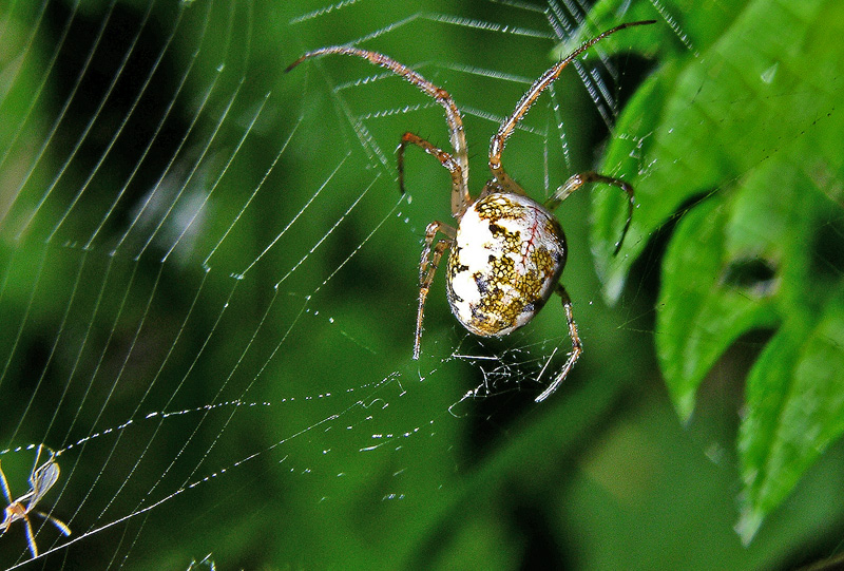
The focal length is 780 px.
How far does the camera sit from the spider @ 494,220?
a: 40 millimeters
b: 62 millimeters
a: 40 millimeters
